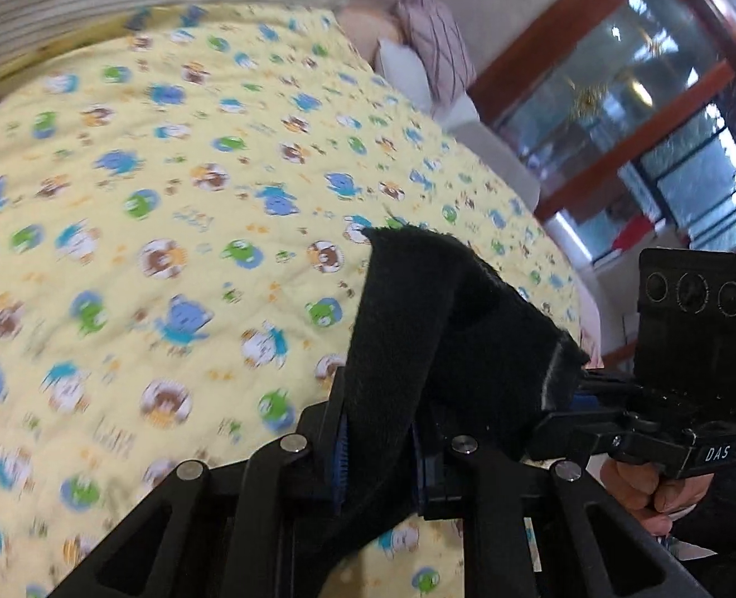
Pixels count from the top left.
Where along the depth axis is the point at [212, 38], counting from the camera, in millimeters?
291 millimeters

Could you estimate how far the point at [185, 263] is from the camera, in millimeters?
222 millimeters

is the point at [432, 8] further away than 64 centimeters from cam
yes

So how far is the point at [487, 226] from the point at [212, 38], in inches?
17.3 inches

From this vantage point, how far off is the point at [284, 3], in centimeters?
34.7 centimeters

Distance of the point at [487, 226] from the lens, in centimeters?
44.8 centimeters

